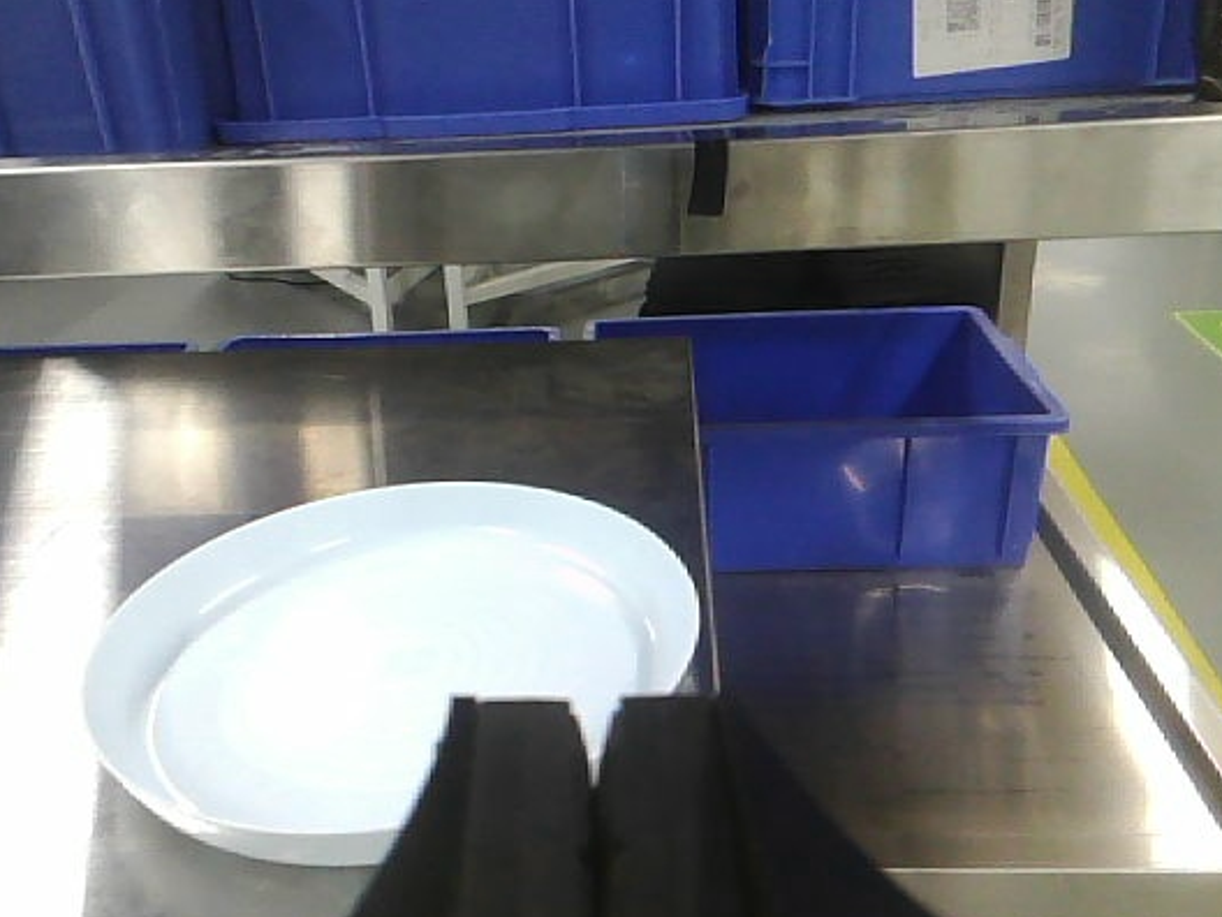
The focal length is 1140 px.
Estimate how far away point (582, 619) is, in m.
0.376
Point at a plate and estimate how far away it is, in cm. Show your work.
Pixel: (271, 684)
Edge pixels: (123, 782), (649, 530)
Span in pixels = sqrt((649 - 123)^2 + (782 - 530)^2) = 583 px
Real span ≈ 17.9 cm
Depth = focal length * real span / span in pixels = 1140 * 17.9 / 583 = 35.0 cm
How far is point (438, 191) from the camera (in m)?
0.589
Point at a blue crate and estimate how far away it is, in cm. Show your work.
Pixel: (359, 42)
Edge pixels: (231, 46), (735, 39)
Span in pixels = sqrt((735 - 231)^2 + (46 - 39)^2) = 504 px
Real span ≈ 32.2 cm
Depth = focal length * real span / span in pixels = 1140 * 32.2 / 504 = 72.8 cm
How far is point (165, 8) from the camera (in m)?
0.668
